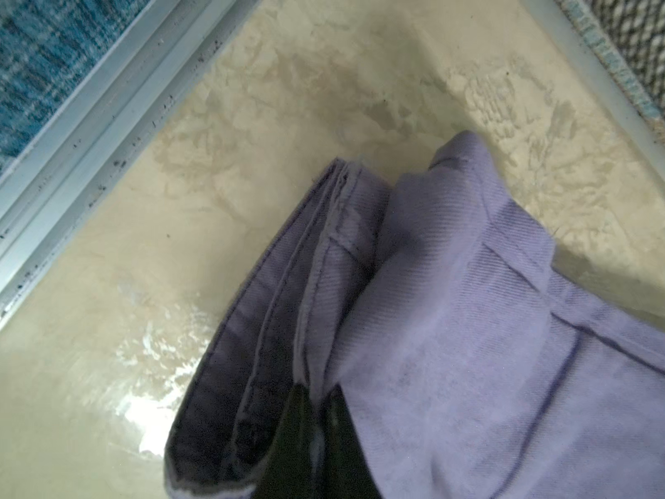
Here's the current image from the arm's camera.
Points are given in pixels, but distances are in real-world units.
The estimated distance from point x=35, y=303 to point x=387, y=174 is 19 centimetres.
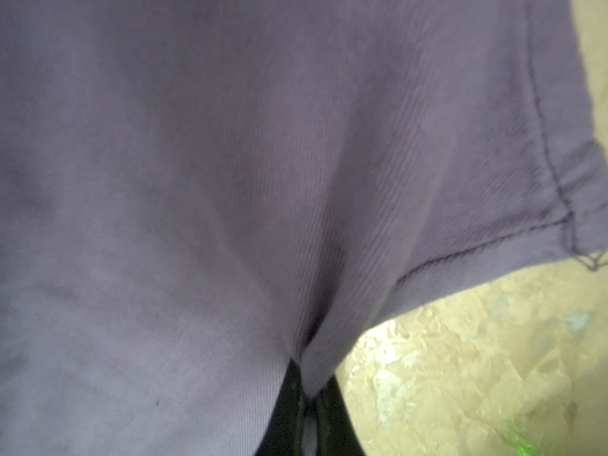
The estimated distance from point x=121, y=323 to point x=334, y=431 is 9 centimetres.
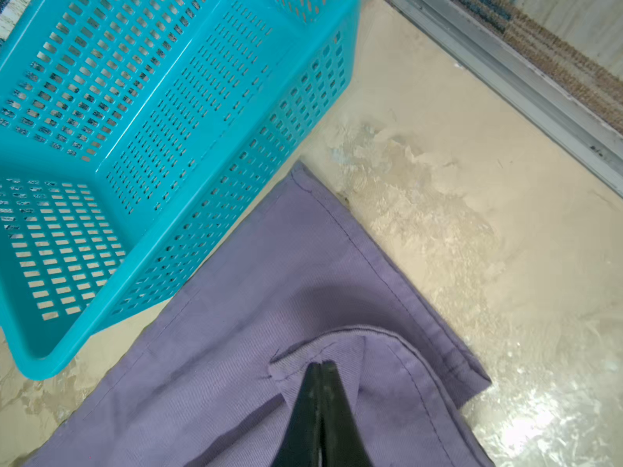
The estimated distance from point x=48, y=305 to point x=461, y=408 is 33 centimetres.
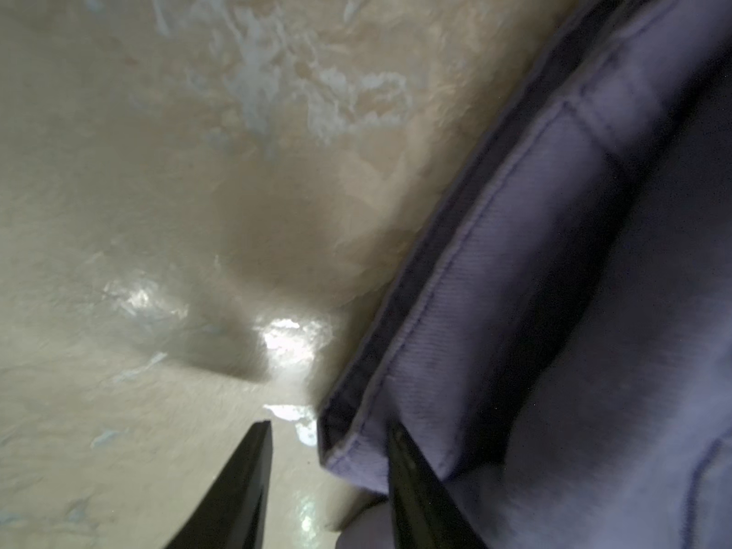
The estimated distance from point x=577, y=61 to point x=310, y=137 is 7 centimetres.
